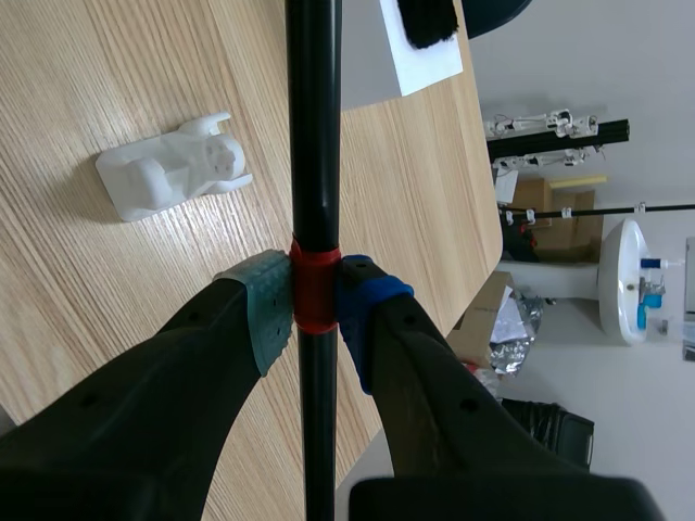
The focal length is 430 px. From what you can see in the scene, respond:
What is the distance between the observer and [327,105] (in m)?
0.101

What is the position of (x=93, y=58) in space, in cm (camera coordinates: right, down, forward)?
(-13.9, -10.7, 22.4)

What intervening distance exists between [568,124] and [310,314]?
1873 mm

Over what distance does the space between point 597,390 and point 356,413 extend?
7.435 feet

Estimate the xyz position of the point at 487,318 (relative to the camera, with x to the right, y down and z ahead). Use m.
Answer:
(0.672, 0.306, 2.144)

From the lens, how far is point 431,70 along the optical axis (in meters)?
0.342

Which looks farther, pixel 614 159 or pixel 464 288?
pixel 614 159

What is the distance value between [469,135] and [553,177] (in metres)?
2.024

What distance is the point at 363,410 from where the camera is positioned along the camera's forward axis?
421 mm

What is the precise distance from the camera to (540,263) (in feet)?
7.848

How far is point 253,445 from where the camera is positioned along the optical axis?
1.039ft

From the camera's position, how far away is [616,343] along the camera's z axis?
2214 mm

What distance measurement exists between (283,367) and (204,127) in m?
0.189

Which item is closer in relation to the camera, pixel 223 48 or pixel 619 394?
pixel 223 48

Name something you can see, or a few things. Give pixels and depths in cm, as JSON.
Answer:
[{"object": "black rod", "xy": [315, 163], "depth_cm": 10.6}]

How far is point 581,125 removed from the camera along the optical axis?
1.688 m

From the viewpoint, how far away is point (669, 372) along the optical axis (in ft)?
6.739

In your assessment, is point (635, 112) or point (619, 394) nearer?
point (635, 112)
